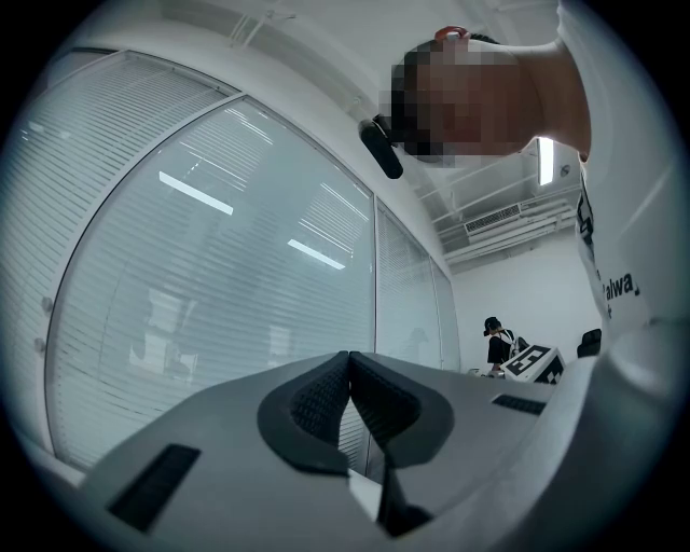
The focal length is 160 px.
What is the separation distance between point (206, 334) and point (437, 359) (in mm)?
1539

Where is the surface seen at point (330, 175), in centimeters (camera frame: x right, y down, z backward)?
(-9.2, -54.1, -81.7)

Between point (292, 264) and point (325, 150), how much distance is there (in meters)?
0.762

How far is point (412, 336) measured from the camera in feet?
3.141

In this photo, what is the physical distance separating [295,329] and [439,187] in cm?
253.8

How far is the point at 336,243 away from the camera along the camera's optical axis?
2.334ft

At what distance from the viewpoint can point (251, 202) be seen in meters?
0.469

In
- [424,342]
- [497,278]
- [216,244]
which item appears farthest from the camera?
[497,278]

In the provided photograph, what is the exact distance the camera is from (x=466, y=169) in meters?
1.707

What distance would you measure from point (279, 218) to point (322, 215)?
21.5 centimetres

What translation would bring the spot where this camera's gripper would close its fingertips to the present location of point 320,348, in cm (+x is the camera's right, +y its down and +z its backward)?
(-9.7, 20.4, -41.0)

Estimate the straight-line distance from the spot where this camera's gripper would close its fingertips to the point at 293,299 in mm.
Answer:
432

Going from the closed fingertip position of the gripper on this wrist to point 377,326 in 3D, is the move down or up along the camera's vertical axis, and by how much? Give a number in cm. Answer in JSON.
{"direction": "down", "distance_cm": 19.8}

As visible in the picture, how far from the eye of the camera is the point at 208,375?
279 mm

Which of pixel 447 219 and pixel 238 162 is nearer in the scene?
pixel 238 162

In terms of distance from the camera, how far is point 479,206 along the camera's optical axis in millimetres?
2098

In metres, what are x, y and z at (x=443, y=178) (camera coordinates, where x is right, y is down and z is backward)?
(1.331, -1.311, -1.871)

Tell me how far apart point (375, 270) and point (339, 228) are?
29.4 centimetres

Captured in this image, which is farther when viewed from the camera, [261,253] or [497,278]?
[497,278]

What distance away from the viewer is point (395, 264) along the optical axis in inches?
41.03

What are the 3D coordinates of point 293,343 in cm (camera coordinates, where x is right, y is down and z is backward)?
(-16.3, 21.5, -46.2)

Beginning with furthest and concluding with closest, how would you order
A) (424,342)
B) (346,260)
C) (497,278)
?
(497,278)
(424,342)
(346,260)

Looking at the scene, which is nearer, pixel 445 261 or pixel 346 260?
pixel 346 260

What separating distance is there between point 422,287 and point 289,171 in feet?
4.111

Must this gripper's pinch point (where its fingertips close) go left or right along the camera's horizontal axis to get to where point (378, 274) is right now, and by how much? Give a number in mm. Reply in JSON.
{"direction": "right", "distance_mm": 163}

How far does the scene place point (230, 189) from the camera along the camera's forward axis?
42.0 cm

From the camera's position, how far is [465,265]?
2.393m
